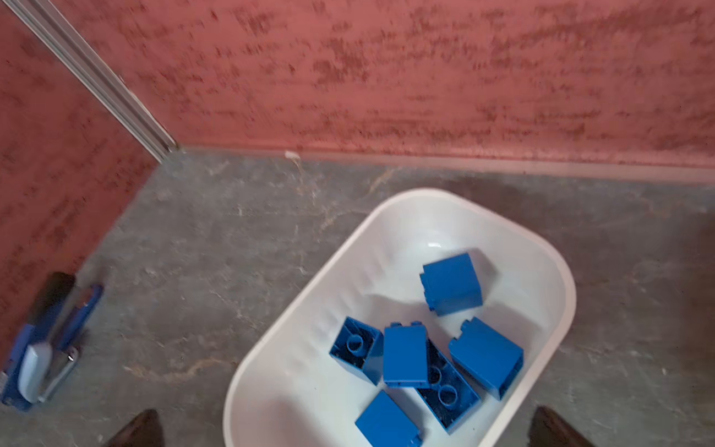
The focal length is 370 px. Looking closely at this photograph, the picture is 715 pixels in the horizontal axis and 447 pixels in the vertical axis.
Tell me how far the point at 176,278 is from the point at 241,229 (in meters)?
0.10

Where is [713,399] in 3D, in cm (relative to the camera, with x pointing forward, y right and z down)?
(24.1, 21.8, 10.1)

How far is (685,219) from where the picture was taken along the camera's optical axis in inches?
11.90

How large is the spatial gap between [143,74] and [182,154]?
0.421ft

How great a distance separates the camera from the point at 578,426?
0.832 ft

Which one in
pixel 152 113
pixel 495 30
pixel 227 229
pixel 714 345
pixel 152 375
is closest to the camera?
pixel 714 345

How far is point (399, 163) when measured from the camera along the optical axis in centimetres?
44.2

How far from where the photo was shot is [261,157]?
0.54m

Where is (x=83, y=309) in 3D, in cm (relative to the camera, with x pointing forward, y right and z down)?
(47.4, -36.3, 10.6)

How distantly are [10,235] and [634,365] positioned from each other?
73.2 cm

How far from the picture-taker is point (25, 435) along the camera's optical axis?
1.315 feet

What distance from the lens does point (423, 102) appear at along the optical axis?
39.2cm

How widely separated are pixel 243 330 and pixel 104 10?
42.0 cm

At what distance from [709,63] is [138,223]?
0.65m

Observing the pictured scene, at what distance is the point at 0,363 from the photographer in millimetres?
514

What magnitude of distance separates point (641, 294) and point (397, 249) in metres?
0.19

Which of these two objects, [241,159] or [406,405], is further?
[241,159]

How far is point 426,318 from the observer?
0.32m

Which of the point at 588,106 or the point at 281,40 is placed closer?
the point at 588,106

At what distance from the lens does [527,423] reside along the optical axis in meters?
0.26

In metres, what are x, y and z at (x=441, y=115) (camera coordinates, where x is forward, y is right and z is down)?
(0.399, 0.088, -0.108)

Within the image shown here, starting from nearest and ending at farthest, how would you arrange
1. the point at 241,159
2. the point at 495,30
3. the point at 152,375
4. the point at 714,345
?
the point at 714,345
the point at 495,30
the point at 152,375
the point at 241,159

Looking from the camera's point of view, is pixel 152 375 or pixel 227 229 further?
pixel 227 229
